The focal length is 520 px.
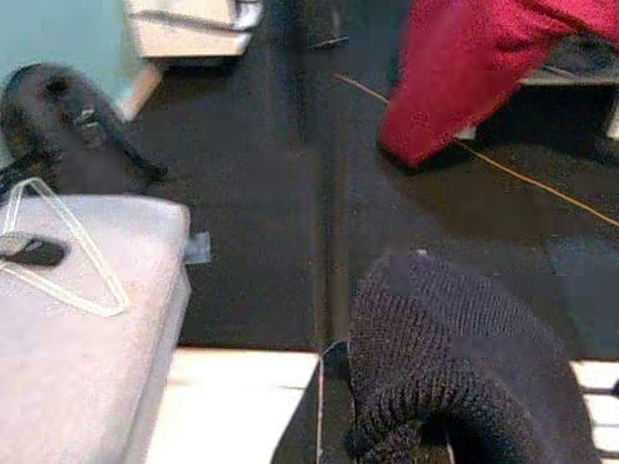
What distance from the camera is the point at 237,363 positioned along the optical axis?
1064 mm

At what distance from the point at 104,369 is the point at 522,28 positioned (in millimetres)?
1160

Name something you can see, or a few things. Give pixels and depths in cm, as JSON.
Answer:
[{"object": "black knitted garment", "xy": [456, 346], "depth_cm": 7.5}]

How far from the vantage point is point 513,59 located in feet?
4.129

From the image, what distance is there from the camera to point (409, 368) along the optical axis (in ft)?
0.239

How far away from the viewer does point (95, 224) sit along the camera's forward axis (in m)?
0.840

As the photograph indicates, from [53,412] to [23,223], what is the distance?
37.5cm

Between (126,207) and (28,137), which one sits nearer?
(126,207)

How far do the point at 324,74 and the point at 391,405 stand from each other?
0.185 meters

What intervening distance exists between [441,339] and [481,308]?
17 mm

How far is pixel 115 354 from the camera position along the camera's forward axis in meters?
0.650

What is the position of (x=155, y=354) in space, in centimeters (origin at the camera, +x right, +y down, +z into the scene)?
(-20.6, 16.4, 69.7)

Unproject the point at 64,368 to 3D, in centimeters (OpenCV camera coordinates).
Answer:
(-29.5, 16.5, 63.1)

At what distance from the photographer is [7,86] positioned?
1213 mm

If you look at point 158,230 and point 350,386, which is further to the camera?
point 158,230

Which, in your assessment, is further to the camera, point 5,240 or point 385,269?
point 5,240

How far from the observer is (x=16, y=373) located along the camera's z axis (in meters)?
0.624

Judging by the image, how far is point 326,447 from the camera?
0.220ft
